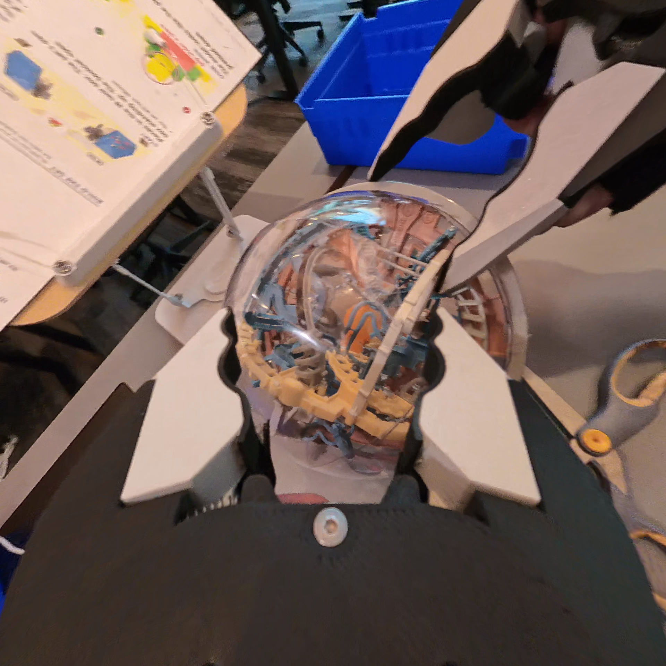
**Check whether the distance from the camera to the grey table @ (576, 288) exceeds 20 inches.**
no

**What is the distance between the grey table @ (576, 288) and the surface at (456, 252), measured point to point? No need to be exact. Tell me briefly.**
Estimated: 9 inches.

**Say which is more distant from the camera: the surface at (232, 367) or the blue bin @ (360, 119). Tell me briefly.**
The blue bin @ (360, 119) sits farther back.

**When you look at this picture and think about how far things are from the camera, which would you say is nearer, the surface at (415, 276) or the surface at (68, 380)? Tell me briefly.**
The surface at (415, 276) is in front.

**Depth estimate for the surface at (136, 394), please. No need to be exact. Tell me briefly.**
It's about 3 inches away.

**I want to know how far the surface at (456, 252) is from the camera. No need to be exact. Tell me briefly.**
It's 5 inches away.

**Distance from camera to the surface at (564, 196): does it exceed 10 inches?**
no

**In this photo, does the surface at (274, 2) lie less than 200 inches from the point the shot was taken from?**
yes

